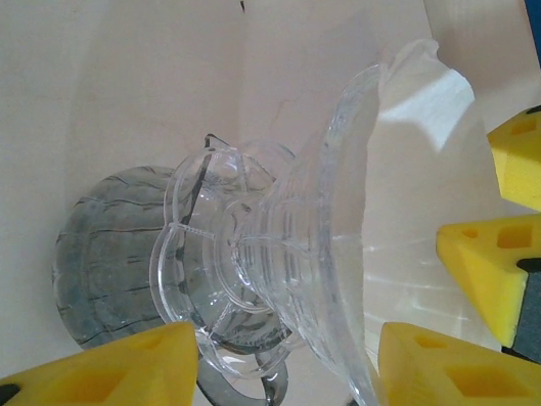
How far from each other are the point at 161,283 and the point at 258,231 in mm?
43

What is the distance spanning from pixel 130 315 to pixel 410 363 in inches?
5.23

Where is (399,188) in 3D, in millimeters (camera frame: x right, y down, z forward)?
(47, -5, 146)

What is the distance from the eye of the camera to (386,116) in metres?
0.121

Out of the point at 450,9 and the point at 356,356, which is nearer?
the point at 356,356

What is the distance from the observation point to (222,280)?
15.0 cm

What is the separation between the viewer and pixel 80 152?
22.1cm

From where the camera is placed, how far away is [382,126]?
0.124 meters

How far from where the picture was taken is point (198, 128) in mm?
280

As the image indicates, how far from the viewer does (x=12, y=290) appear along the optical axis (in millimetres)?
190

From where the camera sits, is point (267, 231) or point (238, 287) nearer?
point (267, 231)

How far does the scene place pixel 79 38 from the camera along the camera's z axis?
0.230m

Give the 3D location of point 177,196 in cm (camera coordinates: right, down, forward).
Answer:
(-3.4, -0.2, 15.0)

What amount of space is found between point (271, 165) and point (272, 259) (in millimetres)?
211

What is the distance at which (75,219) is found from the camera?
0.199 metres

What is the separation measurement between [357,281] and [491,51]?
0.698 metres

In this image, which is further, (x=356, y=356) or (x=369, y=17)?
(x=369, y=17)

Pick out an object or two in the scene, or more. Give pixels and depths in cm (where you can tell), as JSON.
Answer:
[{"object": "clear ribbed dripper", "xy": [306, 244]}, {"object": "grey glass server", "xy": [107, 266]}, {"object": "white paper coffee filter", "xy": [419, 141], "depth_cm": 13.4}]
